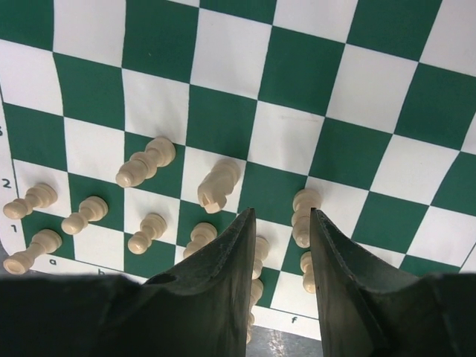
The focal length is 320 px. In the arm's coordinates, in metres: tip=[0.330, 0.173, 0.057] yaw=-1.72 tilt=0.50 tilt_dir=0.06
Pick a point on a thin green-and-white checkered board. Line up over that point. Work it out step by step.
Thin green-and-white checkered board: pixel (411, 105)
Going straight down, the gripper lands at: (290, 180)
Offset right in the image ≈ 0.062 m
Offset up in the image ≈ 0.045 m
Image right, in the arm's axes = (cos(yaw), sin(yaw)) = (cos(-1.72), sin(-1.72)) = (-0.149, -0.989)
Image up, in the arm's axes = (-sin(yaw), cos(yaw)) = (0.989, -0.149)
Move = offset right × image right + offset up × image up = 0.062 × (-0.149, -0.989) + 0.045 × (0.989, -0.149) = (0.035, -0.068) m
New position = tip + move = (0.330, 0.173) + (0.035, -0.068) = (0.365, 0.105) m
Length of the move = √(0.035² + (-0.068)²) = 0.076 m
Lined up to begin with (within 0.02 m)? 0.076 ≥ 0.02, so no
